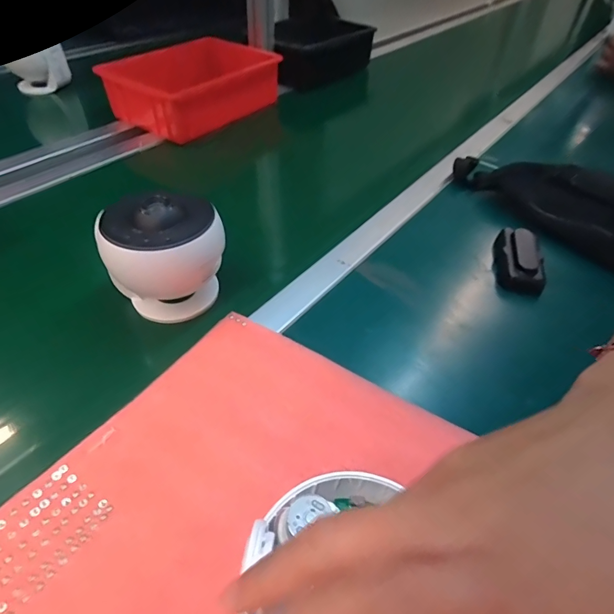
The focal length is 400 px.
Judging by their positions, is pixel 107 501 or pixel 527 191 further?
pixel 527 191

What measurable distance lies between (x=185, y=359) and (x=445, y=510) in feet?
1.003

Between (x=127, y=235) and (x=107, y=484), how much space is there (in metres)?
0.206

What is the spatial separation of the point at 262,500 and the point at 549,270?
45.0 cm

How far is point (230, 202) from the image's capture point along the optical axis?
103.7cm

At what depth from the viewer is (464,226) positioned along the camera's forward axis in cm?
59.2

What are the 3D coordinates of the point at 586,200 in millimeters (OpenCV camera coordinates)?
(372, -142, 536)

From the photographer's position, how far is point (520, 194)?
59.6cm

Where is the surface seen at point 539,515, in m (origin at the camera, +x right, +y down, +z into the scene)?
(0.060, 0.054, 0.105)

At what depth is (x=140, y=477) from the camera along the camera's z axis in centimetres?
30.4

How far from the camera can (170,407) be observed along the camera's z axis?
13.38 inches

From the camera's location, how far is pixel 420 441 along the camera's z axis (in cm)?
33.3

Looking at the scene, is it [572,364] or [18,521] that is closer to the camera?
[18,521]

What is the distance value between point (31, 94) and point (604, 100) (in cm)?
138.5

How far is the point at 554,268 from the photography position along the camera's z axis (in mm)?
519

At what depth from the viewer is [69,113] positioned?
2.902 feet

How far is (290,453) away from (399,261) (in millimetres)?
290

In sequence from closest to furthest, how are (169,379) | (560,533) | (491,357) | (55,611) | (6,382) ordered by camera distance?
(560,533) → (55,611) → (169,379) → (491,357) → (6,382)

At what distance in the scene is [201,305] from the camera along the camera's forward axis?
453 millimetres

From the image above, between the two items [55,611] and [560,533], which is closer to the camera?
[560,533]

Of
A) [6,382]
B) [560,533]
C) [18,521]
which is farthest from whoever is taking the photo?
[6,382]

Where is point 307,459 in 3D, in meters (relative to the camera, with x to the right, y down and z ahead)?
(0.000, 0.121, 0.319)

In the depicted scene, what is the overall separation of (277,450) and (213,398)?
0.234 ft
